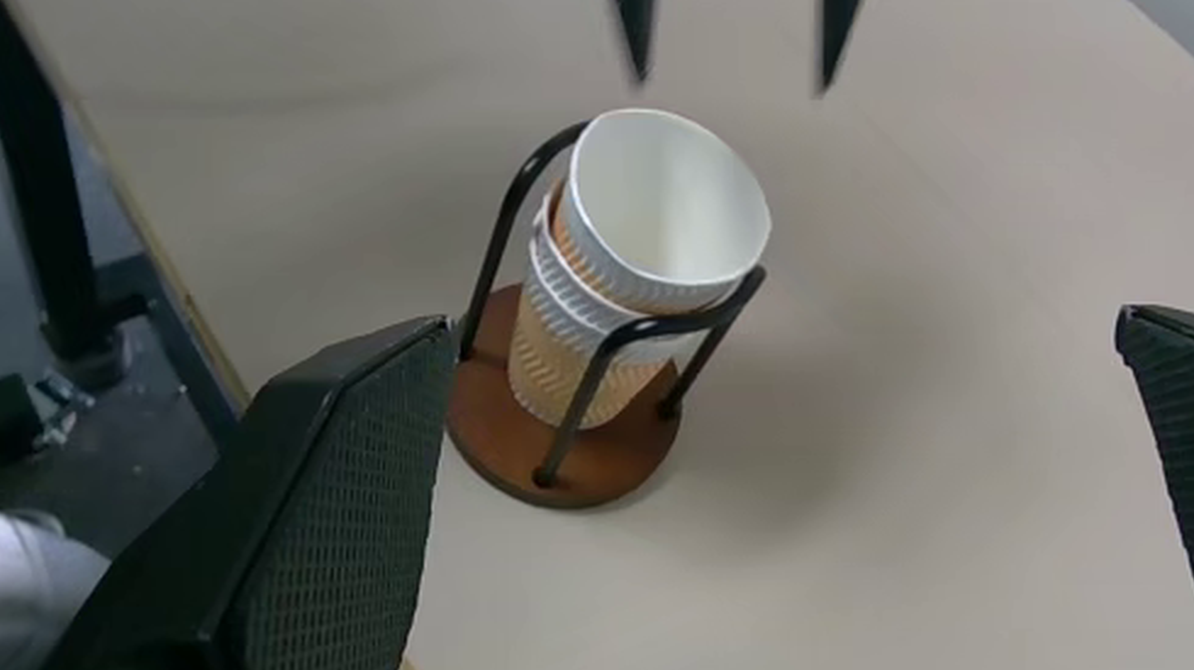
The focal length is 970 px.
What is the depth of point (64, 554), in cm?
51.3
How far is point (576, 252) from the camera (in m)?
0.30
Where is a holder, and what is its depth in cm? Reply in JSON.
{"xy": [564, 466], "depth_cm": 37.0}
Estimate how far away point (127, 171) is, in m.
0.40
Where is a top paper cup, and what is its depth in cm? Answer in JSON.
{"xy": [666, 215], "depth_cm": 32.4}
